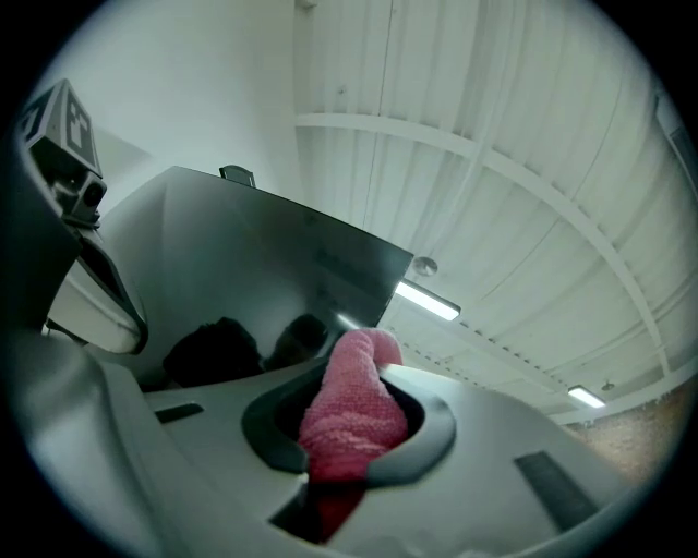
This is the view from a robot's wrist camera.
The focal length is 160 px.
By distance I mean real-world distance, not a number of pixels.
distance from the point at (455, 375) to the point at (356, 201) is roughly 3.8 m
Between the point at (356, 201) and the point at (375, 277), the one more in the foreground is the point at (375, 277).
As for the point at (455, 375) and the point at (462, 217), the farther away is the point at (455, 375).
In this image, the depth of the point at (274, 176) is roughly 1.3 m.
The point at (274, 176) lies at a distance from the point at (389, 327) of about 2.9 m.
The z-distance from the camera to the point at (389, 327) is 2.9 m.
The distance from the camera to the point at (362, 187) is 1.5 m.
